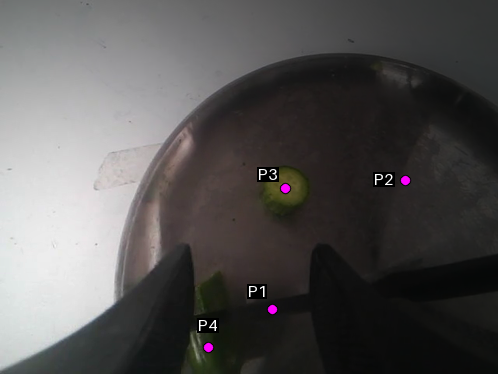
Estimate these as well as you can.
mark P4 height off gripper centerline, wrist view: Down 0.066 m.
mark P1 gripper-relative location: Right 0.010 m; down 0.058 m; forward 0.051 m.
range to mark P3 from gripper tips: 0.083 m.
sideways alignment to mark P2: Right 0.090 m.
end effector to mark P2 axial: 0.108 m.
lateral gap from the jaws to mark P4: Left 0.020 m.
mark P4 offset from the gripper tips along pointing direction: 0.036 m.
